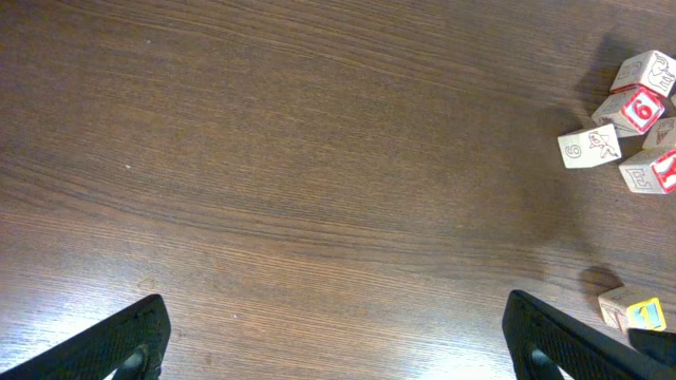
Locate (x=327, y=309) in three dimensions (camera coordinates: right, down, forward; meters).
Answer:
(-0.010, 0.106, 0.307)

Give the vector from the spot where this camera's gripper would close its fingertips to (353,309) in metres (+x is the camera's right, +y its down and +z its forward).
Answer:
(0.014, 0.073, 0.213)

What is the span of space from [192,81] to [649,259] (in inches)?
17.91

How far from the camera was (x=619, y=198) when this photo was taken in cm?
32.3

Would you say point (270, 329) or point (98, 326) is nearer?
point (98, 326)

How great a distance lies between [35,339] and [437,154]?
0.385m

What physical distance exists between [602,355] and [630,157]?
34.8cm

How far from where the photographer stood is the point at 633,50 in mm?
321

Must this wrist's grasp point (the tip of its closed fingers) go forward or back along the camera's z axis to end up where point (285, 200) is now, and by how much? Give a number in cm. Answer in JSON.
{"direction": "forward", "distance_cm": 20.8}

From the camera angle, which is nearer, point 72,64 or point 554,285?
point 72,64

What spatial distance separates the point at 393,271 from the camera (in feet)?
1.018

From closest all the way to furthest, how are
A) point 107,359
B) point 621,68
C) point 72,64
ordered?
point 107,359
point 72,64
point 621,68

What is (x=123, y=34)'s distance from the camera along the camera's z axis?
0.292m

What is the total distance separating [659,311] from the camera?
0.300m

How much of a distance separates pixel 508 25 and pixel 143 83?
1.087 ft

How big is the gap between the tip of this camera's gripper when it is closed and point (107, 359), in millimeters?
53

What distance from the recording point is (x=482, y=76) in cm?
31.3

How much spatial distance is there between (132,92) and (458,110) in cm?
28.8

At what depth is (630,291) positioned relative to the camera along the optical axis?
0.321m

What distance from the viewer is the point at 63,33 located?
28.9 cm

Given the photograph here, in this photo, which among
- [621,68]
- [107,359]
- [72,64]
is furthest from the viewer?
[621,68]

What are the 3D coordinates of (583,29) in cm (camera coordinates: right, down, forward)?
(22.9, -15.2, 31.8)

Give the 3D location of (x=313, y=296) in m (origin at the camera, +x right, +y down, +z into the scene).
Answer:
(-0.023, 0.094, 0.306)

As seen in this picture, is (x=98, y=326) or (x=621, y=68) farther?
(x=621, y=68)

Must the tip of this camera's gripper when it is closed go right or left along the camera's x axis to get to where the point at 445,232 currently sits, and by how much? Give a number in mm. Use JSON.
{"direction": "right", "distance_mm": 98}

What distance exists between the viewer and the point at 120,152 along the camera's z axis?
293 millimetres

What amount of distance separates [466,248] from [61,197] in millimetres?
358
